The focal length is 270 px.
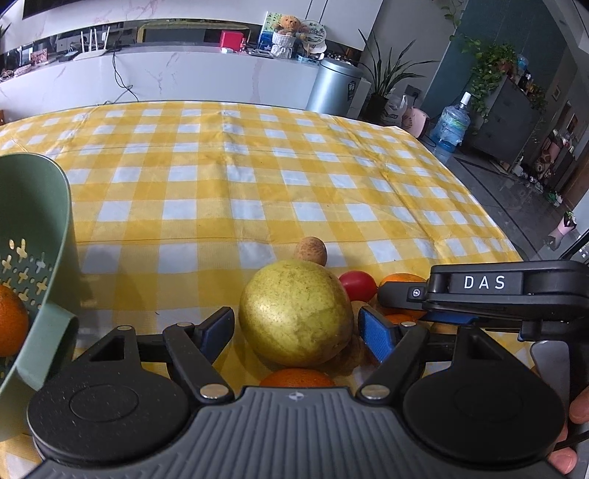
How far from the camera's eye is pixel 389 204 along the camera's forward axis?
1.066ft

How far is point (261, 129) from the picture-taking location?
0.37 m

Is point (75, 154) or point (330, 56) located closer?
point (75, 154)

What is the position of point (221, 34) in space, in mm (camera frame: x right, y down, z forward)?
(-461, -1308, 1282)

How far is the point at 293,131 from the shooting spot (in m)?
0.40

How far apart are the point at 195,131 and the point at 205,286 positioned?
24.0 centimetres

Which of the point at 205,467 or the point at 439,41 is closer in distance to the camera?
the point at 205,467

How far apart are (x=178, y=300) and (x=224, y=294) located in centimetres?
3.3

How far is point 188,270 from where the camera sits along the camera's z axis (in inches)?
7.52

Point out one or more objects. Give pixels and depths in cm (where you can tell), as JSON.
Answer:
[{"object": "yellow-green pear", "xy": [296, 313], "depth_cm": 12.5}, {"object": "green colander", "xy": [40, 265]}]

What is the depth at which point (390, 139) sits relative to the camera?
0.50 m

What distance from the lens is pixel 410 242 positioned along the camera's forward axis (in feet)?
0.93

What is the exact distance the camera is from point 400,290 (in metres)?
0.17

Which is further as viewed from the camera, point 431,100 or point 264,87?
point 431,100

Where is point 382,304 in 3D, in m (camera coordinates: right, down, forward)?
(0.061, 0.041, 0.183)

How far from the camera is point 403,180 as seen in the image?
0.39 metres

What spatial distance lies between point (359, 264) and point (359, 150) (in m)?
0.24

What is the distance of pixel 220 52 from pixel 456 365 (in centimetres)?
165.6
